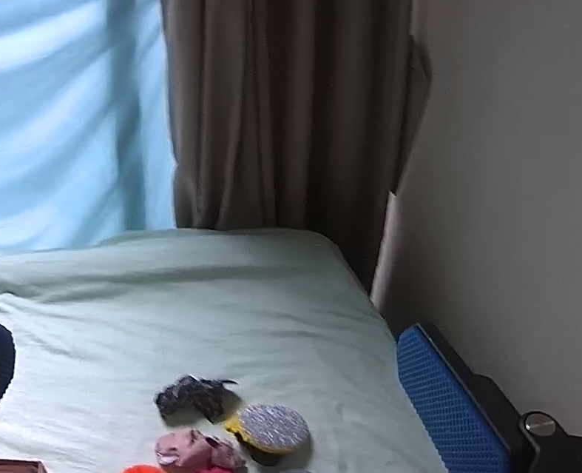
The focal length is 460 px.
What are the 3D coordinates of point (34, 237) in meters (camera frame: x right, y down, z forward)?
(-0.699, 0.015, 1.106)

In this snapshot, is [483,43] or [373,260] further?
[373,260]

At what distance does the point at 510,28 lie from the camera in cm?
70.8

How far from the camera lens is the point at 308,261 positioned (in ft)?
3.110

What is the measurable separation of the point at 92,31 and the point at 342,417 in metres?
0.984

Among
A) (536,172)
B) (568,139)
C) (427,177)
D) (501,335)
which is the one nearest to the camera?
(568,139)

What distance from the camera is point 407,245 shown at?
1.152 m

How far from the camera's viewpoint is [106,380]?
665 millimetres

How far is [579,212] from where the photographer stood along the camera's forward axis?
61.0 centimetres

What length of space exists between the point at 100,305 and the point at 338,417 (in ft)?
1.570

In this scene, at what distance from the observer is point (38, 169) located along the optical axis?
1.045 m

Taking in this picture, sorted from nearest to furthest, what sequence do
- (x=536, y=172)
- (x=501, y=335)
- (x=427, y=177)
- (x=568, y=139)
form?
(x=568, y=139) → (x=536, y=172) → (x=501, y=335) → (x=427, y=177)

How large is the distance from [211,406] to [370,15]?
90.0cm

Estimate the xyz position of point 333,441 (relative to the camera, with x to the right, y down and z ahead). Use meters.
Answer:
(0.073, 0.302, 0.625)

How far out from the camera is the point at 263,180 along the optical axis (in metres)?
1.057

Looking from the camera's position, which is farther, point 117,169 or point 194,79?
point 117,169

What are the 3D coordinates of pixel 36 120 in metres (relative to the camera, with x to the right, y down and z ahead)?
(-0.635, -0.289, 0.986)

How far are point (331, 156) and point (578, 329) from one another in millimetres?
750

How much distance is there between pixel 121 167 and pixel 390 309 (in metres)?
0.813

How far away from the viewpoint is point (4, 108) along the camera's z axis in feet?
3.078

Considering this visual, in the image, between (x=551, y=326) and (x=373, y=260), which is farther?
(x=373, y=260)

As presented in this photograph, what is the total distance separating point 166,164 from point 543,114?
908mm

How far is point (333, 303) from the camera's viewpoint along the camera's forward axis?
34.43 inches
